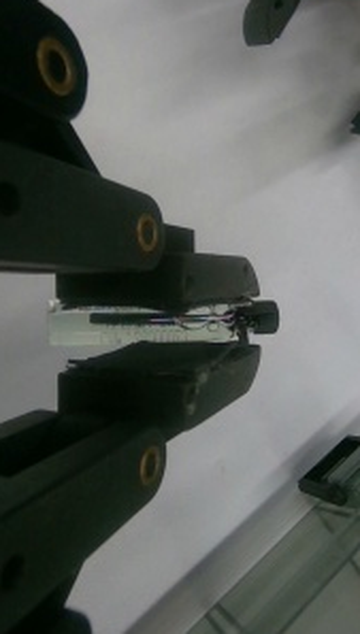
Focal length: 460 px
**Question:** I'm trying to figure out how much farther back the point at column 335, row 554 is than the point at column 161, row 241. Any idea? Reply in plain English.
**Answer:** From the camera, the point at column 335, row 554 is more distant than the point at column 161, row 241 by 0.047 m.

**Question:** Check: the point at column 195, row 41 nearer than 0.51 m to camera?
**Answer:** Yes.

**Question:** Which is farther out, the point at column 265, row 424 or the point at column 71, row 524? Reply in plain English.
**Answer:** Comparing the point at column 71, row 524 and the point at column 265, row 424, the more distant object is the point at column 265, row 424.

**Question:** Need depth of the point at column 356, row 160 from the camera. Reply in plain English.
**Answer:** The point at column 356, row 160 appears at a camera distance of 0.214 m.

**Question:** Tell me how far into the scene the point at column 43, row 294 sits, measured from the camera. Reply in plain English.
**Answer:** Along the camera's viewing axis, the point at column 43, row 294 is 0.166 m out.

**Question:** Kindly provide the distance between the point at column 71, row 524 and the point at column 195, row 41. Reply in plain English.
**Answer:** Going straight from the point at column 71, row 524 to the point at column 195, row 41 covers 0.221 m.

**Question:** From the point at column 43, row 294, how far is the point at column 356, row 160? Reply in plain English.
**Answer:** Straight-line distance, the point at column 43, row 294 to the point at column 356, row 160: 0.157 m.

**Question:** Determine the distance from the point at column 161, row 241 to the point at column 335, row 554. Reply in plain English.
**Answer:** Measured point to point, the point at column 161, row 241 and the point at column 335, row 554 are 0.099 m apart.

